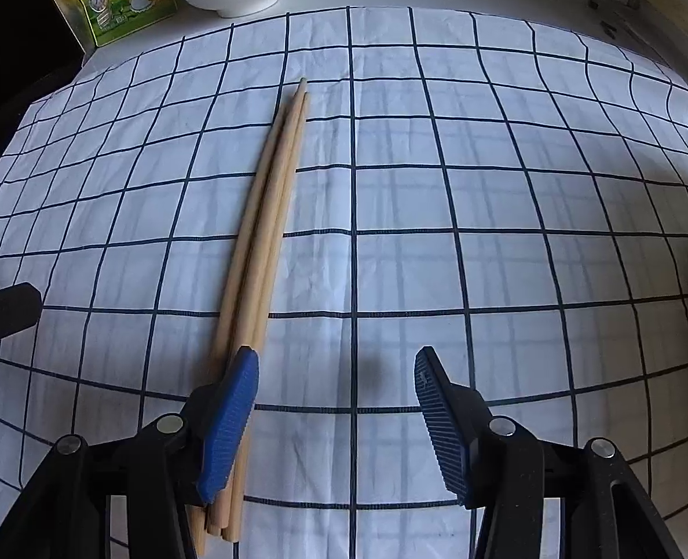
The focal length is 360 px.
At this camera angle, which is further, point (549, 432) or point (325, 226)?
point (325, 226)

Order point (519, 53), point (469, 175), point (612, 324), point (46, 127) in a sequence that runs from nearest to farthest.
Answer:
point (612, 324) < point (469, 175) < point (519, 53) < point (46, 127)

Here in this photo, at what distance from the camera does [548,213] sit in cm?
15.9

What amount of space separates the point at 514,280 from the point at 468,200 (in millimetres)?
45

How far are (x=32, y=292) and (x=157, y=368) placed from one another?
0.07 m

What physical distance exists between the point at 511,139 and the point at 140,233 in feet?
0.71

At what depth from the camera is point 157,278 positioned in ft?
0.52

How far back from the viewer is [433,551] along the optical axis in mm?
105

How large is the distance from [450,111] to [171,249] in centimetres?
17.6

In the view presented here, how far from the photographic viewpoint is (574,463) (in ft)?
0.21

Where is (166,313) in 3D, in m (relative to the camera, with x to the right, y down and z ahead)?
(-0.083, 0.016, 0.152)

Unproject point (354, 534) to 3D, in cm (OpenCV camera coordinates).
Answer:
(0.4, 9.8, 11.1)

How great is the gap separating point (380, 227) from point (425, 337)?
0.06 m

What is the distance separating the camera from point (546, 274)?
14.6 cm

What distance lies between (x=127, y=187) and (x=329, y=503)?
0.671 ft

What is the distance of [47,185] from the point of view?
20.3 cm

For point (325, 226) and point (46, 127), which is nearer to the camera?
point (325, 226)

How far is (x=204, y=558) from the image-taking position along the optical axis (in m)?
0.11

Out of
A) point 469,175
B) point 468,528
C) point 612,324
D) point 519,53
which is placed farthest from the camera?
point 519,53

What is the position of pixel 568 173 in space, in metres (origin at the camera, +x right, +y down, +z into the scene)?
(0.129, -0.060, 0.168)

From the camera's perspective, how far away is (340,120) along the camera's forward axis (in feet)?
0.63

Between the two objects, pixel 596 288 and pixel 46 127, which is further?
pixel 46 127

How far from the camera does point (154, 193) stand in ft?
0.60
